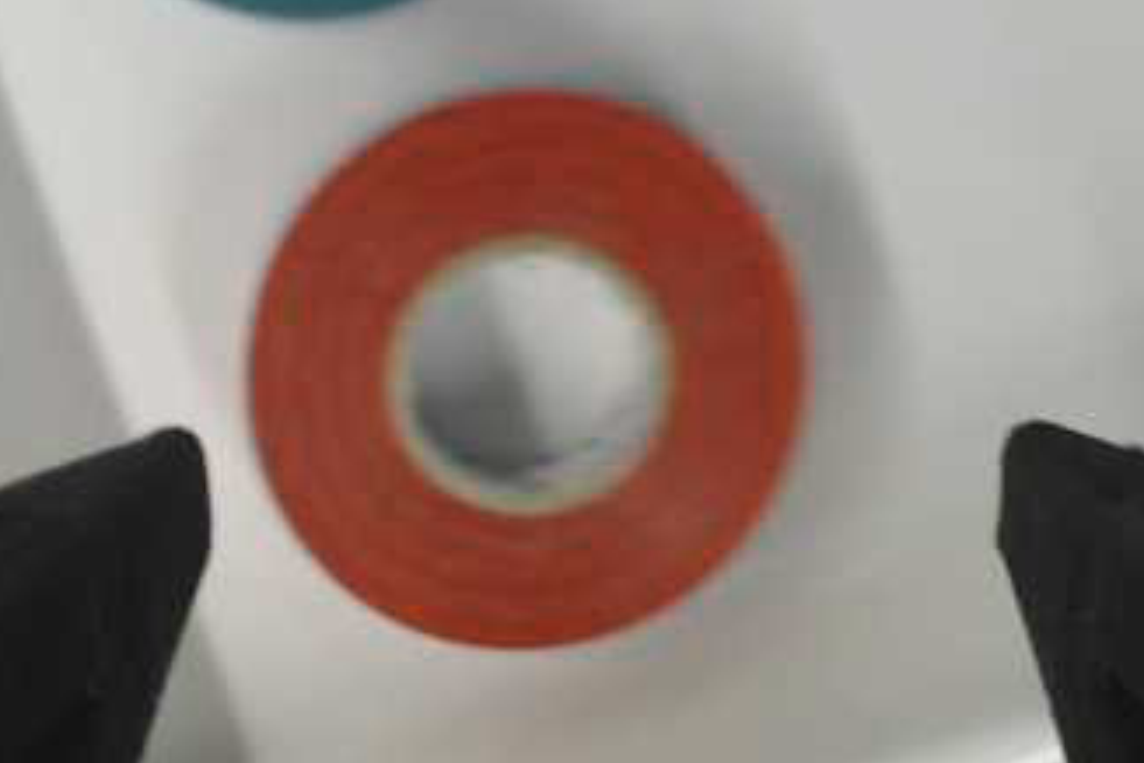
Let's figure out how wide the roll at x=481, y=537 is. Give it in inches.

2.9 in

Along the viewing direction, how far away is the roll at x=481, y=537? Give it in inches.

11.8 in

